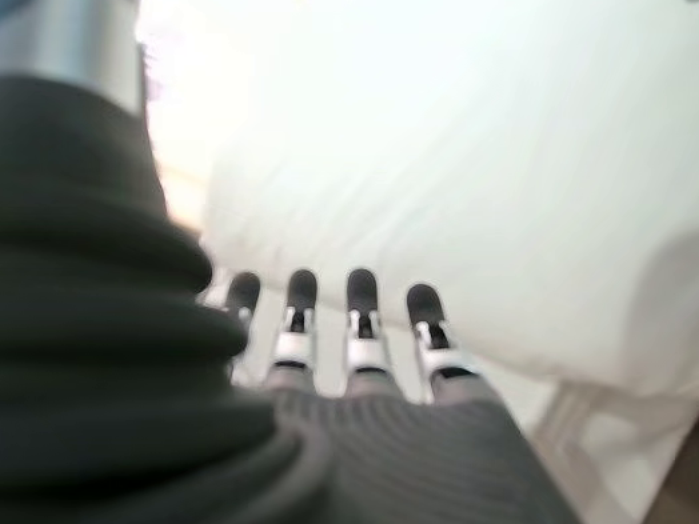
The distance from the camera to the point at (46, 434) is 4 centimetres.
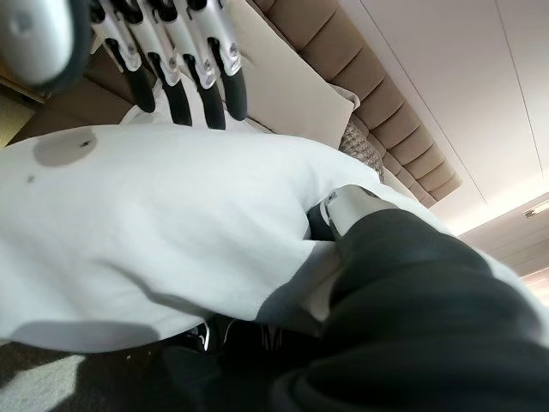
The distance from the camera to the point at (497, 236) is 226 centimetres.
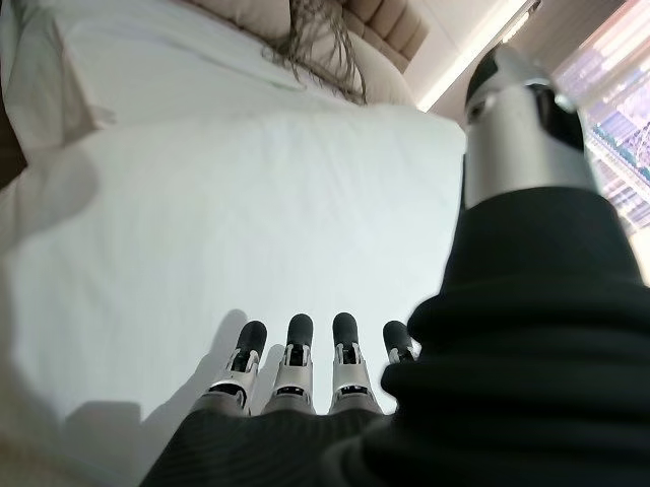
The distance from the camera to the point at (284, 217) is 32 centimetres.
